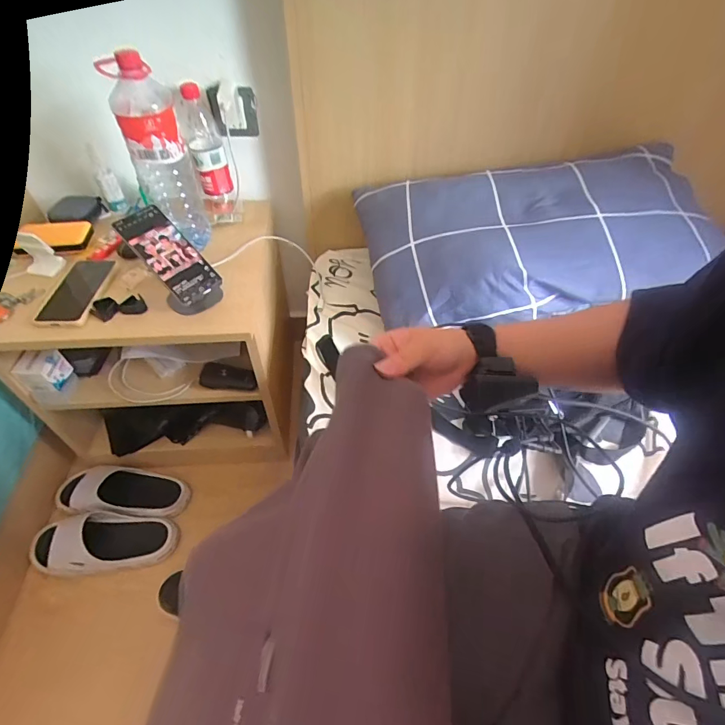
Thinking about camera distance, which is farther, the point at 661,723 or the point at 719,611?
the point at 661,723

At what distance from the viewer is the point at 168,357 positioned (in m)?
0.865

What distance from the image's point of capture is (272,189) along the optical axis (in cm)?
106.9

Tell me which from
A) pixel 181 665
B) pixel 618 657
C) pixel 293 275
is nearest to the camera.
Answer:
pixel 618 657

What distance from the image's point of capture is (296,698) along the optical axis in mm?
302

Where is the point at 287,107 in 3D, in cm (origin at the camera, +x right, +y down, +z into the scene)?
(-16.3, -55.5, 90.2)

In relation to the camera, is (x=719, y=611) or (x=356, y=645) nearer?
(x=719, y=611)

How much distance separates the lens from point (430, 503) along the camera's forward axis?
363mm

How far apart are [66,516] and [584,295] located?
3.786 feet

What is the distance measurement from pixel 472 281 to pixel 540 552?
1.354ft

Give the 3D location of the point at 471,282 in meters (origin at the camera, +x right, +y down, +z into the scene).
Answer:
(0.169, -0.124, 0.645)

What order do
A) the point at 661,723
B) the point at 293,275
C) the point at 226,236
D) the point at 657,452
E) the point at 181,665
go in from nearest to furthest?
the point at 661,723, the point at 181,665, the point at 657,452, the point at 226,236, the point at 293,275

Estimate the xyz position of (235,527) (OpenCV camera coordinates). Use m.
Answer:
(-0.112, 0.145, 0.363)

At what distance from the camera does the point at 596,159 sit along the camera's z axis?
2.554 feet

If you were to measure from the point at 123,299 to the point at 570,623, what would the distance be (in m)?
0.771

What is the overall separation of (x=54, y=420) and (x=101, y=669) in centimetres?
48.4

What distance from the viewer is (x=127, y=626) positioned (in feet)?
2.620

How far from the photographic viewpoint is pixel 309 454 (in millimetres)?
380

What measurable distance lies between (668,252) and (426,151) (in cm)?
64.9

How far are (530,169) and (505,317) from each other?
0.337 meters

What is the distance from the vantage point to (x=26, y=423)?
872 mm

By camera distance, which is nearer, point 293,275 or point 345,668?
point 345,668

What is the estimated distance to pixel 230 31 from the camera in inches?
30.25
